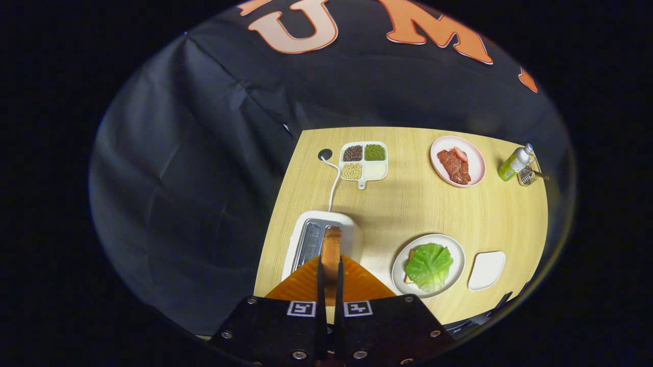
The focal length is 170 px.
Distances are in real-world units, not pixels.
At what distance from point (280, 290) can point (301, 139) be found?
2.297ft

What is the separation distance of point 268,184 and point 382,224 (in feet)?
2.399

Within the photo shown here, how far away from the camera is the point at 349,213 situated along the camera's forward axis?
474 millimetres

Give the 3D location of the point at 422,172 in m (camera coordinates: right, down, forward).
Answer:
(0.284, -0.065, 0.466)

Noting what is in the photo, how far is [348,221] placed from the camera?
299 millimetres

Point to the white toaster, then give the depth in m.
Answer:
[311, 240], 0.312 m

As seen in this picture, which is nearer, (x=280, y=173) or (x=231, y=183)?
(x=231, y=183)

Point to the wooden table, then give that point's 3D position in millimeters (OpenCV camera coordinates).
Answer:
(408, 209), at (214, 61, 428)

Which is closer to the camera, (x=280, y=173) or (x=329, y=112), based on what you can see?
(x=329, y=112)

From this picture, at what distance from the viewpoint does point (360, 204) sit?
1.570 ft

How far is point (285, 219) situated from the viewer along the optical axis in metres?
0.527

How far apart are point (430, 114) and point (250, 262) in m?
1.212

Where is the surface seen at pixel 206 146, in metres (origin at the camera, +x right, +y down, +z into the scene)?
(-0.571, -0.229, 0.584)

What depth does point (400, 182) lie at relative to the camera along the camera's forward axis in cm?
47.3

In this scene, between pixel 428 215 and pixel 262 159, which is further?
pixel 262 159

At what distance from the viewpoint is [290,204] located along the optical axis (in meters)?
0.552

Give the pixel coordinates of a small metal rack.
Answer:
(528, 176)

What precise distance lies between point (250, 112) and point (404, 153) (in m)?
0.751

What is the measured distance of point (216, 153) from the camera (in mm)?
640

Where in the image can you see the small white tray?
(487,269)

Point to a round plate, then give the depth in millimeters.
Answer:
(455, 254), 314 millimeters

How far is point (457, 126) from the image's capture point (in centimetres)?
51.4
